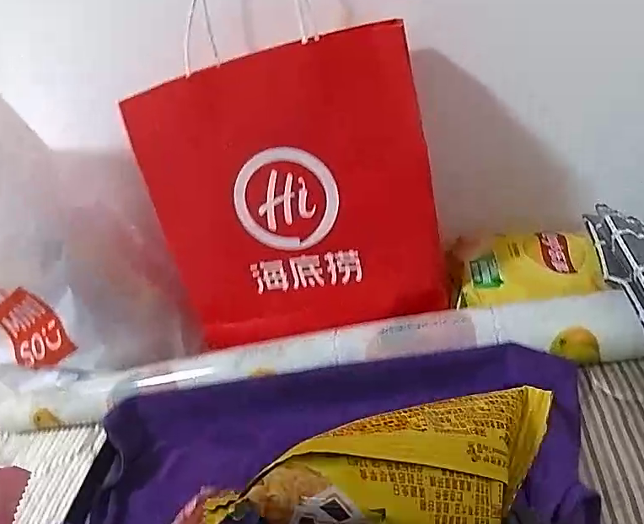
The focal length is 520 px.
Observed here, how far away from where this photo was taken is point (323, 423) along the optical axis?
1.234 feet

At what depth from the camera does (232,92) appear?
1.230 ft

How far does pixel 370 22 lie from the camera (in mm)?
441

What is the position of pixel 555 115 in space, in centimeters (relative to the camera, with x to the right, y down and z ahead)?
(21.3, -15.1, 44.9)

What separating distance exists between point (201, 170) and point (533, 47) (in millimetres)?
309

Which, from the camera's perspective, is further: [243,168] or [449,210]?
[449,210]

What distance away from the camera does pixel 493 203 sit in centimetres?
49.9

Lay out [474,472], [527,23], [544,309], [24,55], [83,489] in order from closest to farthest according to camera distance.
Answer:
[474,472], [83,489], [544,309], [527,23], [24,55]

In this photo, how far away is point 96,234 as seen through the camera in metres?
0.456

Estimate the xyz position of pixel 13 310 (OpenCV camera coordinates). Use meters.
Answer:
(-0.307, 0.029, 0.449)

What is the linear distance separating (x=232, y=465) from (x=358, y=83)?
29.0 centimetres

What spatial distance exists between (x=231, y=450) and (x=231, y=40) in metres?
0.365

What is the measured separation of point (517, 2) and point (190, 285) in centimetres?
39.0

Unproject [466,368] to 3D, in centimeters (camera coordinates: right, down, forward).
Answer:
(10.6, 7.6, 36.3)

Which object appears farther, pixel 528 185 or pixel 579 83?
pixel 528 185

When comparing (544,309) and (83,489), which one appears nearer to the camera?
(83,489)

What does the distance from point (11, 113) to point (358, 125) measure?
1.076 feet

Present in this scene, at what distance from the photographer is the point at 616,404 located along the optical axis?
1.062 feet

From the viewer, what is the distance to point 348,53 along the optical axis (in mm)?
344

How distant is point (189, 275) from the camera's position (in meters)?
0.457

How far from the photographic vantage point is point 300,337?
41.8cm

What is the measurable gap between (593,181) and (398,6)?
0.836ft

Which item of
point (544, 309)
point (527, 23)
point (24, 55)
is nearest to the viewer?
point (544, 309)
